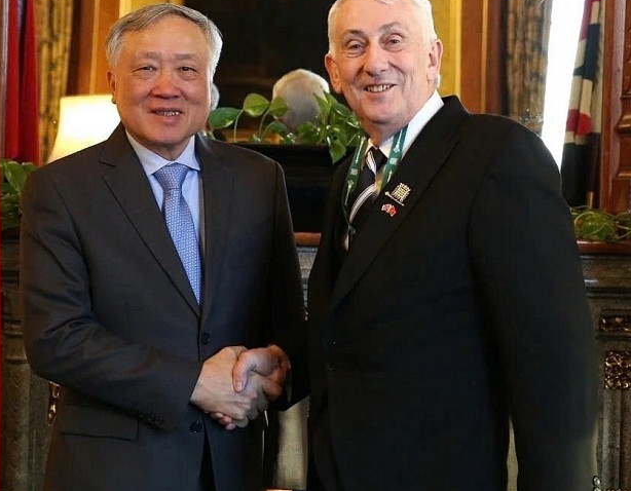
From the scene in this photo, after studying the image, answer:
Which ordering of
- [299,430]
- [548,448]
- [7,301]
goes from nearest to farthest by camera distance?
[548,448] < [299,430] < [7,301]

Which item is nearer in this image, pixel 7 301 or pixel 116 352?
pixel 116 352

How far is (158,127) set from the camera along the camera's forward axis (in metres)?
1.89

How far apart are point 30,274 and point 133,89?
0.42 meters

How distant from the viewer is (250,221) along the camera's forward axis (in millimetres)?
1938

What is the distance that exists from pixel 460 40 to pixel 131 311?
1.77 meters

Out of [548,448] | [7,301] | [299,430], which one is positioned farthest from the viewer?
[7,301]

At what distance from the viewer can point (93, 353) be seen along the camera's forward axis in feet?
5.65

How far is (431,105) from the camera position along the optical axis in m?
1.81

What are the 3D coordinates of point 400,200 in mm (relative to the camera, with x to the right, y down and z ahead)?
(154, -81, 1702)

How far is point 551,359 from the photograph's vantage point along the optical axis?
157 cm

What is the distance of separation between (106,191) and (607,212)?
5.59ft

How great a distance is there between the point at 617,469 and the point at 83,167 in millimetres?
1803

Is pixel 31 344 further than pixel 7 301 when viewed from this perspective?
No

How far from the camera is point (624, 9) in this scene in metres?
2.91

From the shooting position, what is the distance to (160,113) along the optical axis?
1.89 m

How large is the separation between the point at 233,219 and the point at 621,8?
1.65 meters

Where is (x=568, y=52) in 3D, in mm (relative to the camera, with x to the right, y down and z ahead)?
(827, -629, 3046)

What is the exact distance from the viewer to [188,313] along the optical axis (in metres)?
1.83

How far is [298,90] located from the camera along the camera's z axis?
10.3 ft

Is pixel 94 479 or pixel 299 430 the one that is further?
pixel 299 430

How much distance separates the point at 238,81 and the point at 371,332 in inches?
68.9

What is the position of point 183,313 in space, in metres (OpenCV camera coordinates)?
(-0.26, 0.13, 1.83)
